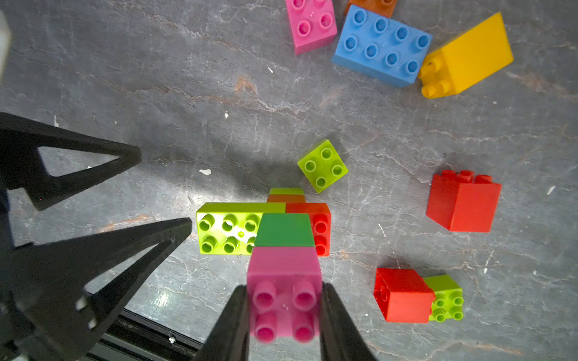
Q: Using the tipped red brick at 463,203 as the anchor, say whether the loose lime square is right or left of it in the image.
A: Left
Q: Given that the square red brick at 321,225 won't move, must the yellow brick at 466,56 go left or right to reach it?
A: Left
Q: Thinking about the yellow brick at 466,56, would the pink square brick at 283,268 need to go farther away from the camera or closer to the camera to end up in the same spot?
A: Farther
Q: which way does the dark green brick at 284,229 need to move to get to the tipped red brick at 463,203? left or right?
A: Right
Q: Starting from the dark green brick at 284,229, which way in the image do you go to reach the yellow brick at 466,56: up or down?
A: Up
